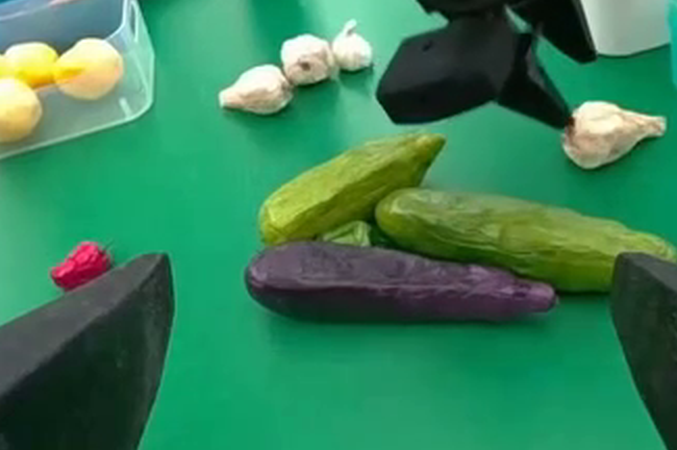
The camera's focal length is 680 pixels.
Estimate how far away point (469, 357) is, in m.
0.360
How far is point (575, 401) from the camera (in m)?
0.329
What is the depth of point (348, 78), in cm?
58.9
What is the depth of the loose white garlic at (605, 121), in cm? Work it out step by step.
True size ≈ 3.9 cm
Endpoints: (595, 101), (624, 154)
Size in the image = √((624 − 595)² + (154 − 101)²) = 60 px
Depth = focal length × true size ÷ size in the image = 680 × 3.9 ÷ 60 = 44.2 cm
